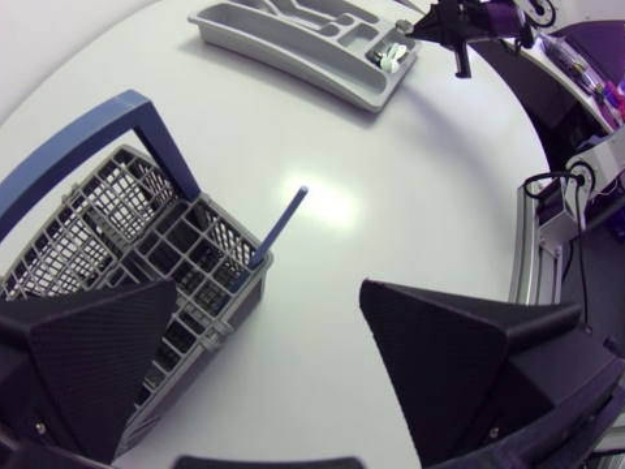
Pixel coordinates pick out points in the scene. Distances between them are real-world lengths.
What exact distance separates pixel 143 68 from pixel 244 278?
0.442m

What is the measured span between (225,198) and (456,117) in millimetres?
401

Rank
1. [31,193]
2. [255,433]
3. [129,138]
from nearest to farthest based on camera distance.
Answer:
[31,193], [255,433], [129,138]

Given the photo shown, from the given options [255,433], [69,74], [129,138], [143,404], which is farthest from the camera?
[69,74]

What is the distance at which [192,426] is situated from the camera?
21.7 cm

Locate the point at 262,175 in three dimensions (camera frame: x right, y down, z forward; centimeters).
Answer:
(-5.7, -6.8, 33.0)

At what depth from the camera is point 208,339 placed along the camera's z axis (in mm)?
146

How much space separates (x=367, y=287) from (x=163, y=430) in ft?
0.824

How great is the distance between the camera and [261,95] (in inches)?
15.01

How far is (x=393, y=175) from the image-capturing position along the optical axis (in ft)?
1.185

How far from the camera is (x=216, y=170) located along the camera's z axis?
0.323 m

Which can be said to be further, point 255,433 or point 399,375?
point 255,433

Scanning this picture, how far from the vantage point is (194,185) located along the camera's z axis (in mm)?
168

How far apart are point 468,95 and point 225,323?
577mm

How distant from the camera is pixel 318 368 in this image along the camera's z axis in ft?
0.859

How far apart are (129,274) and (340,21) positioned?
55.4cm

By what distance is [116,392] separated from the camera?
0.058 metres

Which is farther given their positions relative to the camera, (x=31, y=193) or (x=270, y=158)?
(x=270, y=158)

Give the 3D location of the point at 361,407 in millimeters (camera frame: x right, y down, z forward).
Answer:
(53, 168, 252)

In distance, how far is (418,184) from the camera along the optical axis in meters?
0.363

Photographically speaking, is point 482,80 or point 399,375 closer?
point 399,375

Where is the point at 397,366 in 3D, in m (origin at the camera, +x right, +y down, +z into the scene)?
(0.028, 0.042, 0.085)

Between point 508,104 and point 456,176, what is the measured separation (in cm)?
33.2
